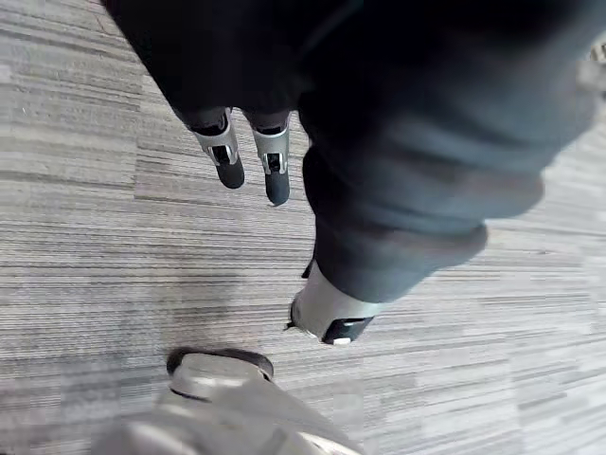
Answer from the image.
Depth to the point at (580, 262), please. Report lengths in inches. The point at (580, 262) has a depth from the camera of 39.7in.
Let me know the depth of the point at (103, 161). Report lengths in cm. Measured from the camera, the point at (103, 161) is 49.6cm away.
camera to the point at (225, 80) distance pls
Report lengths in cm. From the viewpoint of this photo, the point at (225, 80) is 7.9cm away.
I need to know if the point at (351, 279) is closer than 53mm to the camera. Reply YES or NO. NO
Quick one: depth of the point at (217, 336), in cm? In this image, the depth of the point at (217, 336) is roughly 52.7cm.
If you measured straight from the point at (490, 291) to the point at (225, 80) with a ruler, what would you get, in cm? A string stretched from the point at (490, 291) to the point at (225, 80) would measure 92.8cm.
